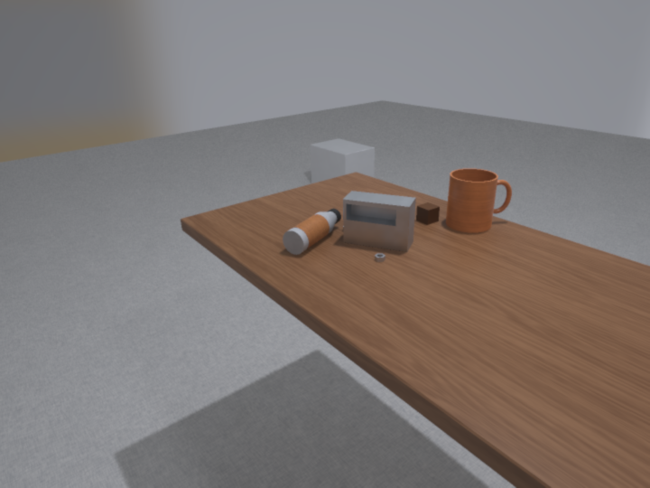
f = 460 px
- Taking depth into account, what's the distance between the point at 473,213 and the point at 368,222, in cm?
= 20.9
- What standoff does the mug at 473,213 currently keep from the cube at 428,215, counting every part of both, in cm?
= 1.4
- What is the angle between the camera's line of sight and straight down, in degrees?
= 65
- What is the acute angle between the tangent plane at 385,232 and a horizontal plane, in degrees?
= 90
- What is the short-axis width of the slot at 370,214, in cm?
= 3.1
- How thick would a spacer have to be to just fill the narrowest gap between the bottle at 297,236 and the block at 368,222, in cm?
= 2.9
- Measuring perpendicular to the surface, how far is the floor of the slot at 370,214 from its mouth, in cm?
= 2.6
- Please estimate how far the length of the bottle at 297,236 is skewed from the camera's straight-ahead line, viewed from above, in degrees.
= 32
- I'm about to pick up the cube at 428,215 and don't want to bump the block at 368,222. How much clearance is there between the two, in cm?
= 8.7
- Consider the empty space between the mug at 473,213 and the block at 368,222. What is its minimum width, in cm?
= 10.2
